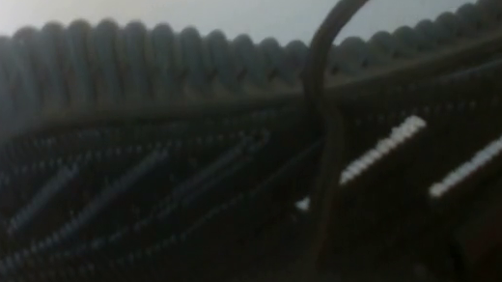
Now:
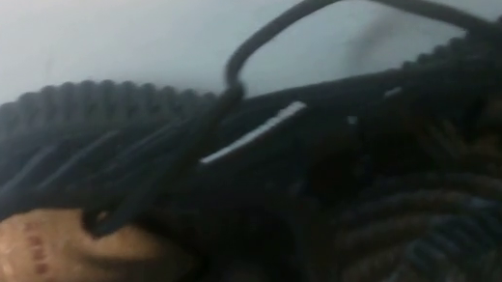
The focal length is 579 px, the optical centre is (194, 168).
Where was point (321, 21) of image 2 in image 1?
out of view
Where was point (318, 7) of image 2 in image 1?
out of view
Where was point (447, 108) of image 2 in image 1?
out of view
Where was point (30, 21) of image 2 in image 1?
out of view
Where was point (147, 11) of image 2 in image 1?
out of view
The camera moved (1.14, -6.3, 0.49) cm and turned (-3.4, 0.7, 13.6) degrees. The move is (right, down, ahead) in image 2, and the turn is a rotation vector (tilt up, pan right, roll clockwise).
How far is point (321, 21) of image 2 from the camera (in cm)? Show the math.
Same point in image 1: out of view, so can't triangulate
Depth ≈ 17.7 cm
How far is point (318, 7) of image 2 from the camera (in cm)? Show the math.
Same point in image 1: out of view, so can't triangulate
Depth ≈ 17.6 cm
